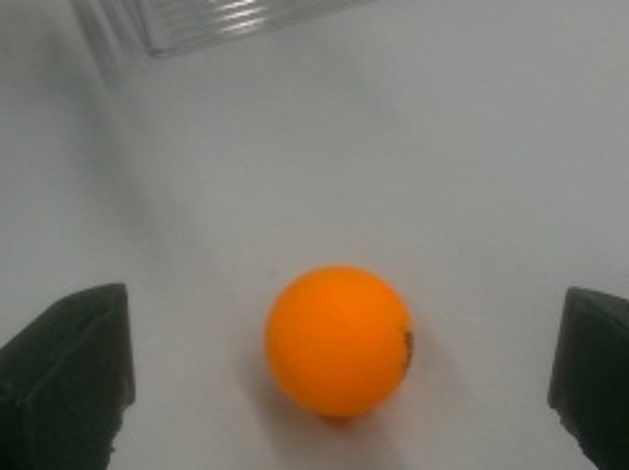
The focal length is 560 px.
[request] Hey, how wide's the ball?
[reply] Something like 3.8 centimeters.
[request] What's the camera depth reading for the ball?
[reply] Close to 13.7 centimeters.
